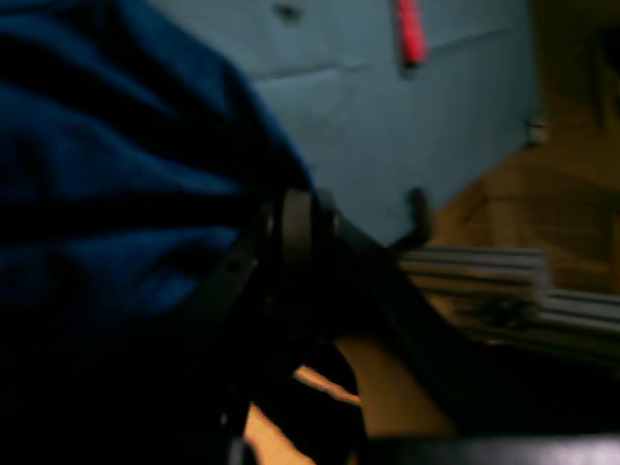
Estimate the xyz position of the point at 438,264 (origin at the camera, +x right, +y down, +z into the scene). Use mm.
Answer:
(177, 44, 492)

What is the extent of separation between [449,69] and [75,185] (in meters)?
0.46

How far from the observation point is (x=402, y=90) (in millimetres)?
384

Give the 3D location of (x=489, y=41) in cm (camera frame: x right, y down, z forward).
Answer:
(28.7, -30.5, 56.6)

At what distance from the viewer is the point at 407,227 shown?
0.39 meters

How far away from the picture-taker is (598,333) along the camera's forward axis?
37.7cm

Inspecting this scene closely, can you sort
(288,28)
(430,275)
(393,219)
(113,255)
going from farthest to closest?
(430,275) > (393,219) > (288,28) > (113,255)

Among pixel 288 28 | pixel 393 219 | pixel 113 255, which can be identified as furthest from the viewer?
pixel 393 219

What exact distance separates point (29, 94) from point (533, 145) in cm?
83.4

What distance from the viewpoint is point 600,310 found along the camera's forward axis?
0.39 meters

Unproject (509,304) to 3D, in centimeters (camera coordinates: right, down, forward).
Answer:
(24.9, 9.0, 44.2)

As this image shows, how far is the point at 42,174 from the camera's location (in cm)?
15.0

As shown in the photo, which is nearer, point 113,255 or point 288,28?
point 113,255

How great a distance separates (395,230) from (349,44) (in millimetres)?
184

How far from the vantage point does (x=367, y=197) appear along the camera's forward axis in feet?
1.11

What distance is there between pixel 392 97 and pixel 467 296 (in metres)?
0.28

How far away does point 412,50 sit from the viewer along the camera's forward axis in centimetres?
38.7

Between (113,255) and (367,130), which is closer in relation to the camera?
(113,255)

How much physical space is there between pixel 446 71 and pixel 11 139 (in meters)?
0.47

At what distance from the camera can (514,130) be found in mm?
644

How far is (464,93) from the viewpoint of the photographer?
0.49m

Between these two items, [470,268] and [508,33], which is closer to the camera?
[470,268]

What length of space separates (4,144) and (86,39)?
5.9cm
